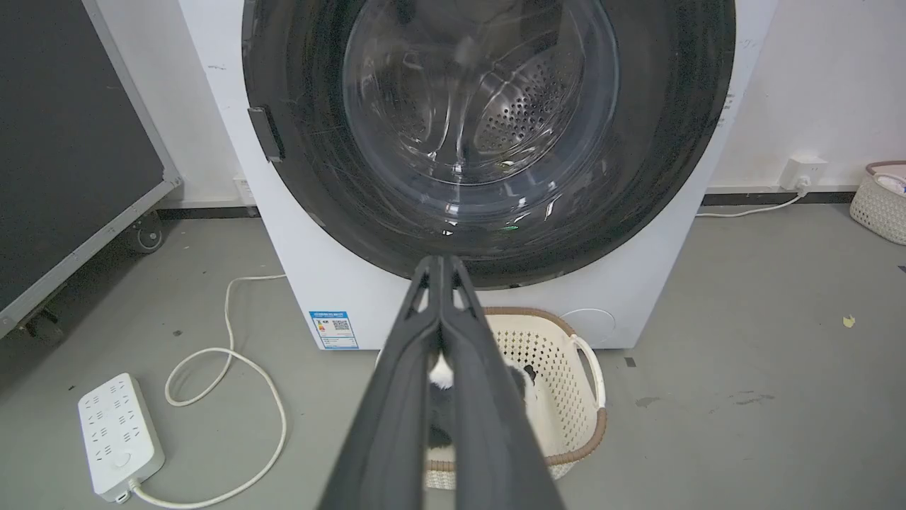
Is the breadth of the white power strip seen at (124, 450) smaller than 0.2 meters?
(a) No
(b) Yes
b
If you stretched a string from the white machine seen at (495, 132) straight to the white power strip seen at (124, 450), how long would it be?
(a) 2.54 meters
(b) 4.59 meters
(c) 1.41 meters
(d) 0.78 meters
d
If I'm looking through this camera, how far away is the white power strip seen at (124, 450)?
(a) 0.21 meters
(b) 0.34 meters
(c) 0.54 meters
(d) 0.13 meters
c
